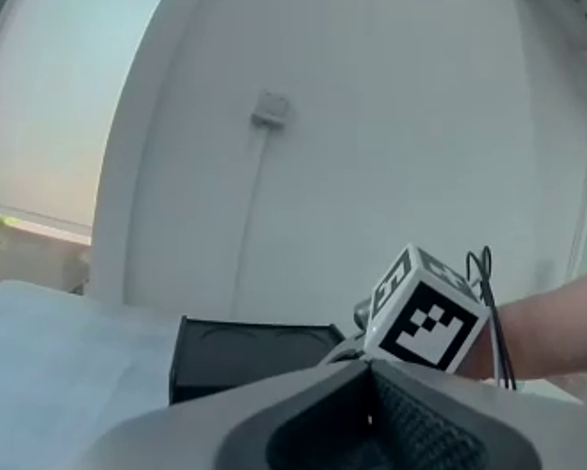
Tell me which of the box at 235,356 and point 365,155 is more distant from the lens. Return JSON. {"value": "point 365,155"}
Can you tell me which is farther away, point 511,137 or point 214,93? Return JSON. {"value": "point 511,137"}
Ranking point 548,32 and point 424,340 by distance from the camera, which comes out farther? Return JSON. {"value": "point 548,32"}
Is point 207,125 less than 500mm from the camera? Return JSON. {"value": false}
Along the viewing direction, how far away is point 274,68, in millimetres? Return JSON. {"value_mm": 661}
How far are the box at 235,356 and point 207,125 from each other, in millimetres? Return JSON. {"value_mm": 550}
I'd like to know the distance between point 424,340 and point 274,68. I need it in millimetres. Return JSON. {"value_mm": 736}
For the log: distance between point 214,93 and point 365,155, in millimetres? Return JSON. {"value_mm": 447}
